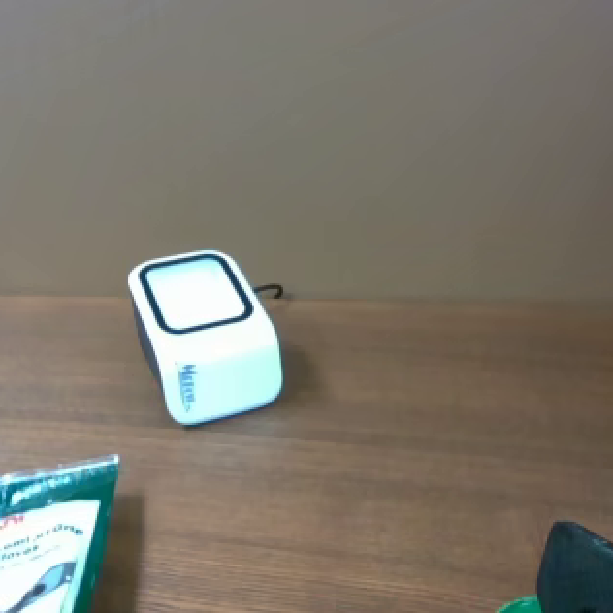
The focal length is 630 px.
open gripper how much for the scanner @ (x=200, y=336)?
That'd be about 9.3 centimetres.
Is the package @ (x=12, y=563) nearer to the camera than the scanner @ (x=200, y=336), or the other way round?
Closer: the package
